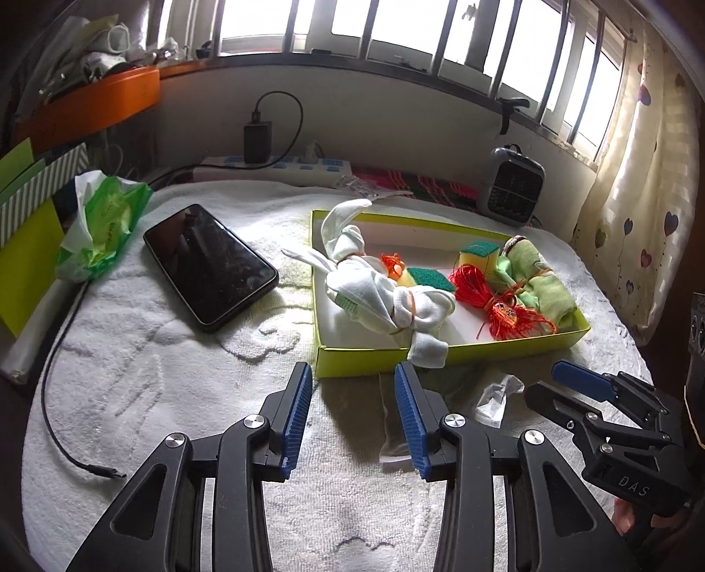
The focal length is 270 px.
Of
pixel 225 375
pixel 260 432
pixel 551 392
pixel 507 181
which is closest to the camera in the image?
pixel 260 432

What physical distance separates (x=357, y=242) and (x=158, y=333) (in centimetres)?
17.1

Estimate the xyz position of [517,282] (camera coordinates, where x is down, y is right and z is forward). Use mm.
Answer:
(-19, 184, 261)

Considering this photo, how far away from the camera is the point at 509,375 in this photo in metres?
0.16

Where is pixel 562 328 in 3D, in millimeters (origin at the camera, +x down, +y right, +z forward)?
(30, 219, 219)

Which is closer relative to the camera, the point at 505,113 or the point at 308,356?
the point at 308,356

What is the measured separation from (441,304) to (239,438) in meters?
0.14

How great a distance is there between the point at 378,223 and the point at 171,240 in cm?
20.5

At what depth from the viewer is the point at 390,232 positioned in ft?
0.88

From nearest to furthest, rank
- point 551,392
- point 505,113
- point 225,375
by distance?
point 551,392 → point 225,375 → point 505,113

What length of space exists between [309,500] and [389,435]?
0.202ft

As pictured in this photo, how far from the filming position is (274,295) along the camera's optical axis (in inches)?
8.35

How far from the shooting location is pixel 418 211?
0.35 m

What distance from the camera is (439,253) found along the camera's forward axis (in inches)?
11.19

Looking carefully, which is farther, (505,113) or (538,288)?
(505,113)

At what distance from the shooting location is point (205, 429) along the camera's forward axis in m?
0.13

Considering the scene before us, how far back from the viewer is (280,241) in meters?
0.25

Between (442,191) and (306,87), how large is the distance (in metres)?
0.32

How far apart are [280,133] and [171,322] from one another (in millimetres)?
413

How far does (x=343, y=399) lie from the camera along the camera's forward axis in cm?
16.4

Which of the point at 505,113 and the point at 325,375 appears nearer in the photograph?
the point at 325,375

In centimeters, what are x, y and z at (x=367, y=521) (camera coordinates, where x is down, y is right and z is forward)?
(12.2, 0.9, 11.2)

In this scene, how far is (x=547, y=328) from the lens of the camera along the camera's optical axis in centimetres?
20.7
